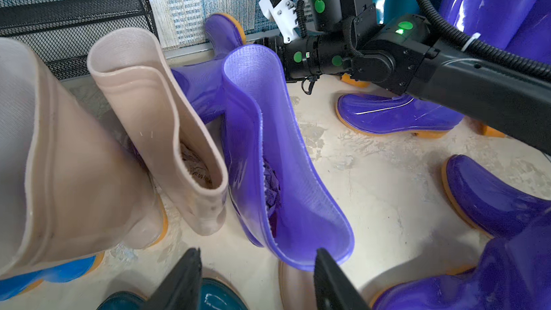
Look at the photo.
- Is the tall purple boot located at column 524, row 295 closer to the camera or farther from it than the beige boot located at column 52, row 194?
- farther
- Compared to the beige boot located at column 52, row 194, is the tall purple boot located at column 524, row 295 more to the left or to the right in this photo?
- right
- If someone slid the tall purple boot located at column 524, row 295 over to the beige boot located at column 52, row 194, would it travel up or down in the frame?
- up
